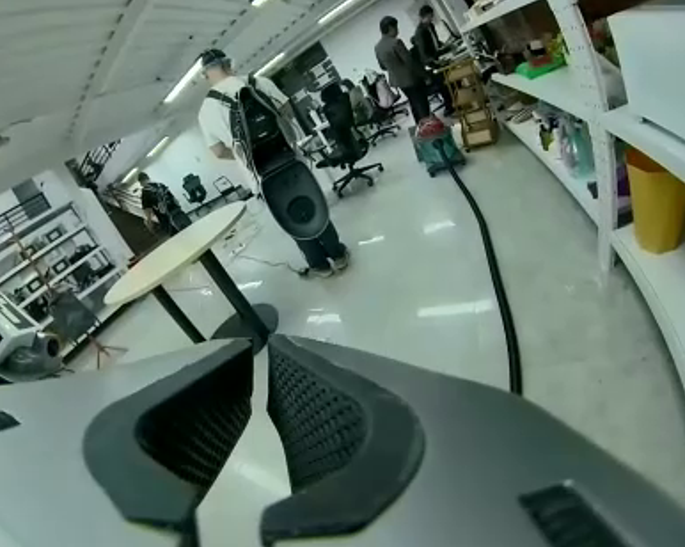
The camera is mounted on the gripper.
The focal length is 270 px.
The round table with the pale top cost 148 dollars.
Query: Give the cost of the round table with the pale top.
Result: The round table cost 148 dollars.
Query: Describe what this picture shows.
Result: A gripper's view of a bright workshop or office with several people, a round table, office chairs, shelves of supplies and a long black hose on a shiny floor.
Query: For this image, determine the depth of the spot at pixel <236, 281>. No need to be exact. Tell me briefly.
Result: About 2.5 m from the camera.
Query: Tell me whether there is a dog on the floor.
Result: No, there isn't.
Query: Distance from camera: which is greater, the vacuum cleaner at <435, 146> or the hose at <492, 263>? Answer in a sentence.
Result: The vacuum cleaner is the more distant one.
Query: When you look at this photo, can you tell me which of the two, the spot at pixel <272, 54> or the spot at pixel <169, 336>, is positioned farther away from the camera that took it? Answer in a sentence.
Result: That would be the spot at pixel <272, 54>.
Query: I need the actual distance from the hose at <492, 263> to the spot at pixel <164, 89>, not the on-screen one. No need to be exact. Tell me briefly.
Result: About 5.1 m, straight-line.
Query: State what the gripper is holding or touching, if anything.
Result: Nothing.
